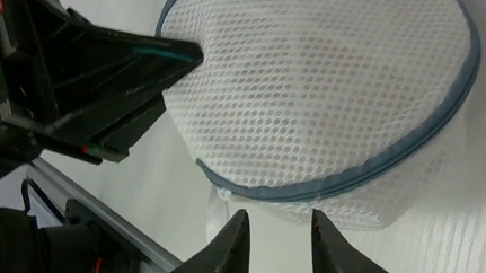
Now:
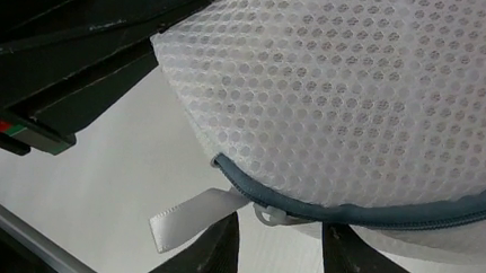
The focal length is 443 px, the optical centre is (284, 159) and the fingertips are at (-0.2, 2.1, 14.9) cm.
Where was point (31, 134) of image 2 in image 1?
[101, 152]
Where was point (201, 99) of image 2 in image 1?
[186, 127]
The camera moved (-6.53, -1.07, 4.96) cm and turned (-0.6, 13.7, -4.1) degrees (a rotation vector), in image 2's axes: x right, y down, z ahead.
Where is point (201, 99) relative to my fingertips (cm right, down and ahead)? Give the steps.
Match in image 1: (186, 127)
Lens distortion: small
With the camera's turn undone = (186, 127) rotated by (0.6, -13.7, 4.1) degrees = (69, 108)
Parallax in x = 69 - 201 = -132 px
Pixels from centre = 69 - 284 = -215 px
Depth = (focal length * move right - pixels from centre * move ahead) / parallax = (443 * (-6.53) - (-215) * 4.96) / (-132) = (-2892.79 - (-1066.4)) / (-132) = -1826.39 / (-132) = 13.8 cm
Right of the camera = (x - centre x) * depth / focal length = (201 - 284) * 13.8 / 443 = -2.6 cm
Down from the camera = (y - centre y) * depth / focal length = (99 - 159) * 13.8 / 443 = -1.9 cm
From the fingertips = (right, down, depth) - fingertips = (-2.6, -1.9, 13.8) - (-0.2, 2.1, 14.9) = (-2.4, -4.0, -1.1) cm
Would closing now pinch that exact spot? no
